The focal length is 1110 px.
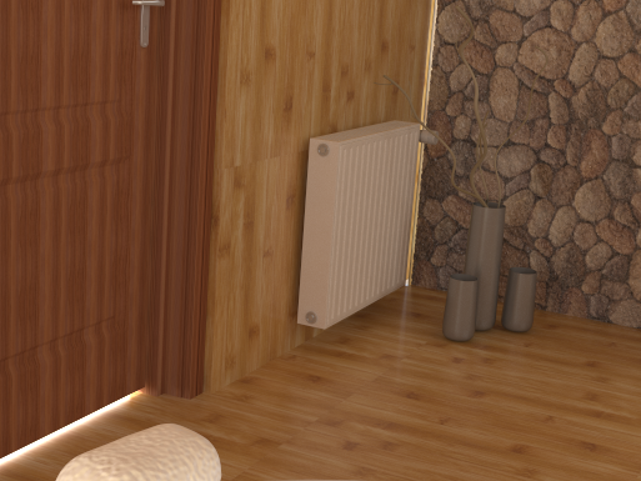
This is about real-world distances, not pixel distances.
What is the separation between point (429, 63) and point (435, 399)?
1.52 meters

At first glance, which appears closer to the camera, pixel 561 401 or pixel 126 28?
pixel 126 28

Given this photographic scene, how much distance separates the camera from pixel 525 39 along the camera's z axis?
13.4 feet

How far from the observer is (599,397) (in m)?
3.39

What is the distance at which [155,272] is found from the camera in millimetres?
3055

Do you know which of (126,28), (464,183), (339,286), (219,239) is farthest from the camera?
(464,183)

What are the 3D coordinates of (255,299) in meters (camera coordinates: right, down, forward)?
(-0.20, 0.18, 3.33)

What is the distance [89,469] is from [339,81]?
2.77m

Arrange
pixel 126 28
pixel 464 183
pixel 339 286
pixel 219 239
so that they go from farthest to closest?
pixel 464 183, pixel 339 286, pixel 219 239, pixel 126 28

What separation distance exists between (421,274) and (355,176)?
101cm

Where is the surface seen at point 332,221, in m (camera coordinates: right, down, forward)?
(0.04, -0.06, 3.44)

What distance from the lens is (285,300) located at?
3.52m

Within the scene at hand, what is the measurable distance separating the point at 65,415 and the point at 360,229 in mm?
1234

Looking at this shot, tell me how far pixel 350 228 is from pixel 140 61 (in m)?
1.00

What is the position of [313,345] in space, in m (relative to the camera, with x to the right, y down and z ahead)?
(-0.03, 0.35, 3.67)

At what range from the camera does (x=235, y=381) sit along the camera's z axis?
3.29m

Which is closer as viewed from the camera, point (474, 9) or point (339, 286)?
point (339, 286)

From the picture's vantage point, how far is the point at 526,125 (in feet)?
13.6

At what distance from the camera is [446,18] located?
422 cm

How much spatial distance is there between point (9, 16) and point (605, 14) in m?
2.31

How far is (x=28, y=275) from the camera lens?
103 inches

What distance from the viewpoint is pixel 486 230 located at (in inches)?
152
